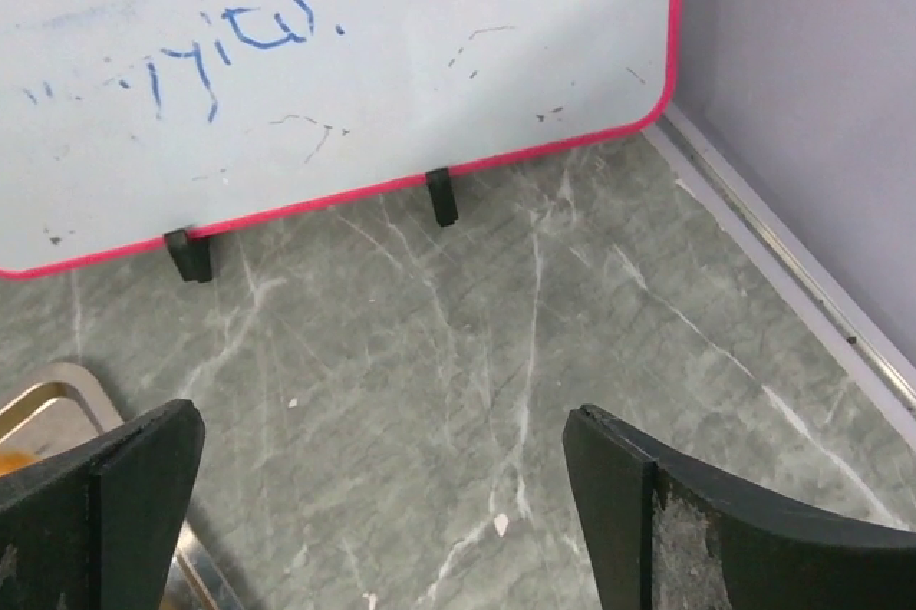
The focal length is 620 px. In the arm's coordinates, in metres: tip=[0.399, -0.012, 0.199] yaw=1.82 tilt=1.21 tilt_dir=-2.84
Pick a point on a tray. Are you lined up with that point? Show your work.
Tray: pixel (58, 412)
Going straight down, the gripper lands at: (450, 496)
Offset right in the picture ≈ -0.239 m
Offset up in the picture ≈ 0.051 m
Picture right, in the arm's axes = (cos(yaw), sin(yaw)) = (cos(1.82), sin(1.82)) = (-0.247, 0.969)
Picture up, in the arm's axes = (-sin(yaw), cos(yaw)) = (-0.969, -0.247)
Move = offset right × picture right + offset up × picture up = -0.239 × (-0.247, 0.969) + 0.051 × (-0.969, -0.247) = (0.010, -0.244) m
New position = tip + move = (0.399, -0.012) + (0.010, -0.244) = (0.409, -0.256) m
Length of the move = √(0.010² + (-0.244)²) = 0.244 m
Lined up (within 0.02 m)? 0.244 ≥ 0.02, so no
